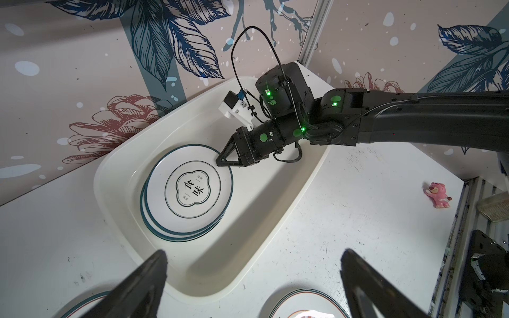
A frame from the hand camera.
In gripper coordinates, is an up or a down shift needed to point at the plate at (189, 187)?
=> down
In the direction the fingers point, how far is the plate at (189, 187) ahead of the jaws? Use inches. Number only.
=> 10.5
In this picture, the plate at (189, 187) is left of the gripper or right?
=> left
